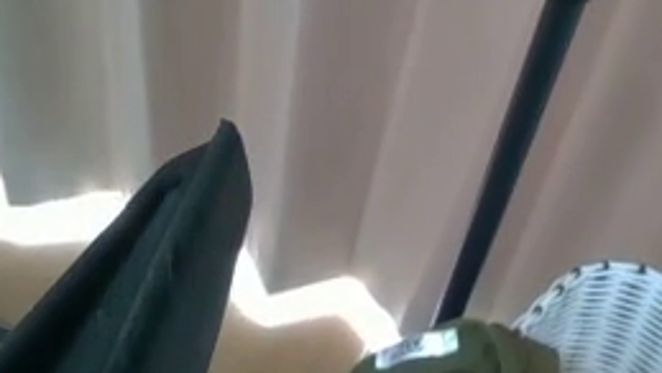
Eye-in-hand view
What's the depth of the spot at [60, 77] in this frame? [centimetres] Return JSON.

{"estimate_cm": 99.1}

Compute the depth of the spot at [72, 175] in camera coordinates. [centimetres] Return JSON.

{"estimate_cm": 110.1}

Can you tell if the spot at [596, 287] is closer to the camera than the spot at [88, 34]? Return JSON.

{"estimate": true}

Give an estimate of the distance between the spot at [60, 77] and the spot at [356, 243]. [centimetres] Return JSON.

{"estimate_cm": 37.6}

